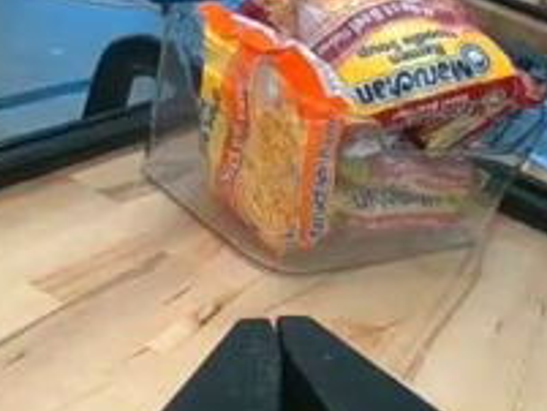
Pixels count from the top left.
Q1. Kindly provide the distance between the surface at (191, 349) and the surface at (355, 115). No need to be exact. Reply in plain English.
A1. Straight-line distance, the surface at (191, 349) to the surface at (355, 115): 165 millimeters.

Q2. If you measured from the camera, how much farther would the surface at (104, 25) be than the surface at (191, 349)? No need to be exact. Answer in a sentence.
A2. Compared with the surface at (191, 349), the surface at (104, 25) is farther from the lens by 3683 millimeters.

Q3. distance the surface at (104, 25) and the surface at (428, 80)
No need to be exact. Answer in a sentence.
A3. The surface at (104, 25) and the surface at (428, 80) are 3767 millimeters apart.

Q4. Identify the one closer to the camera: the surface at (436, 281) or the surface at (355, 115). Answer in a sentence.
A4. Looking at the surface at (436, 281) and the surface at (355, 115), the camera sits closer to the surface at (355, 115).

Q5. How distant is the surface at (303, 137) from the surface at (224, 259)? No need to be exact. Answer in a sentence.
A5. From the surface at (224, 259) to the surface at (303, 137) it is 85 millimeters.

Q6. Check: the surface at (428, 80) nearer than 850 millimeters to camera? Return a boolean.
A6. true

